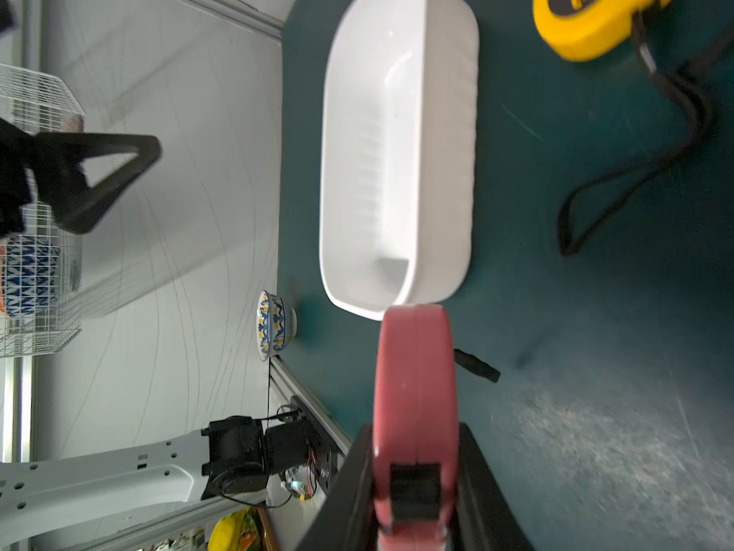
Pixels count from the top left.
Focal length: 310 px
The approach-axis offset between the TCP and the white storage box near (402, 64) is 12.2 in.
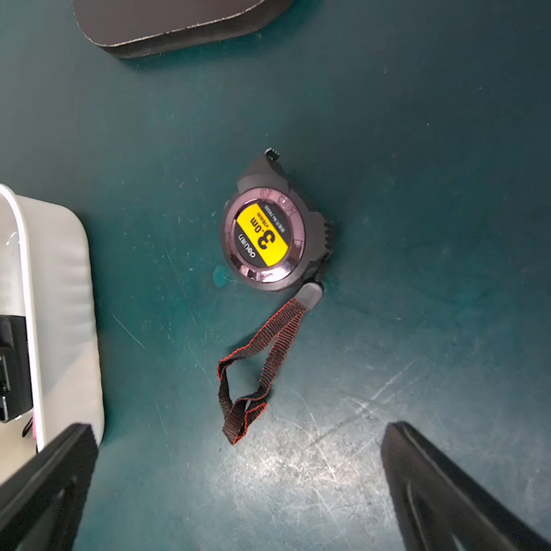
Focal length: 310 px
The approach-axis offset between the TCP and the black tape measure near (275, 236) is 3.8 in.
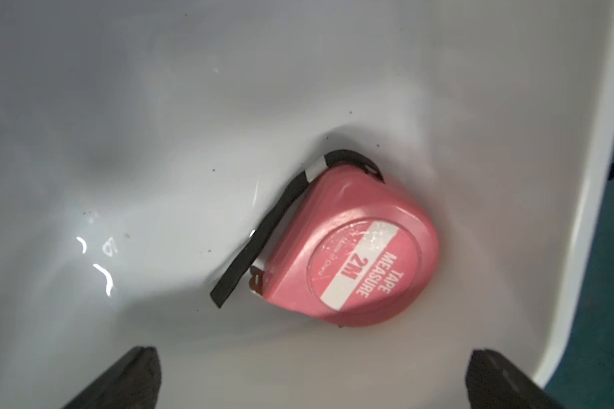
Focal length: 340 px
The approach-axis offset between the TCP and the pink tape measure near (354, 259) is 1.4 in.
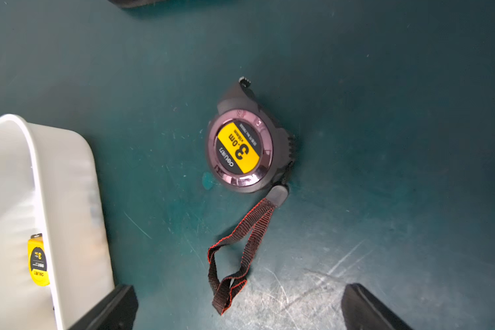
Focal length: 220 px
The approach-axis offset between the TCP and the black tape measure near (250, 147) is 3.1 in.
